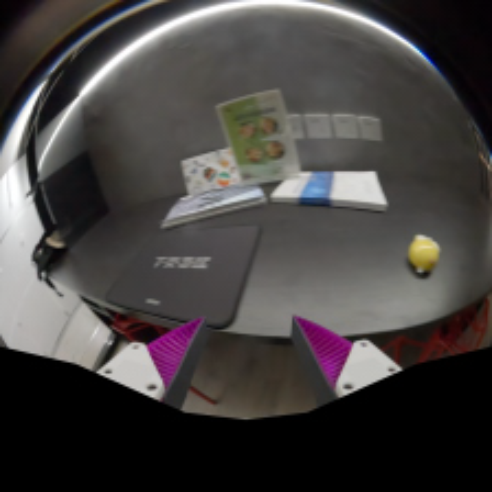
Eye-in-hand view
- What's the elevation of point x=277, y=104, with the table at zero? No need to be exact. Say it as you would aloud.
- twenty-seven centimetres
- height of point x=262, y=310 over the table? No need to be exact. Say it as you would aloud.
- zero centimetres
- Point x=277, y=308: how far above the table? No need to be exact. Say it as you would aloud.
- zero centimetres
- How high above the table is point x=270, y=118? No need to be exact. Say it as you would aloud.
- twenty-three centimetres
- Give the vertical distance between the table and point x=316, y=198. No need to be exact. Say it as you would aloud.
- two centimetres
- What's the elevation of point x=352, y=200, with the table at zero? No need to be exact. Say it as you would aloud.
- two centimetres
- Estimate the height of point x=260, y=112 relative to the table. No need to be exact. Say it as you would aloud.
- twenty-six centimetres
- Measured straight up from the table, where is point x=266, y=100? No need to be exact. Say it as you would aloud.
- twenty-nine centimetres
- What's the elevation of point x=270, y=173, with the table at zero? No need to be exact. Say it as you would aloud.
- four centimetres
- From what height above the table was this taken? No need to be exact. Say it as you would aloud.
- twenty-one centimetres
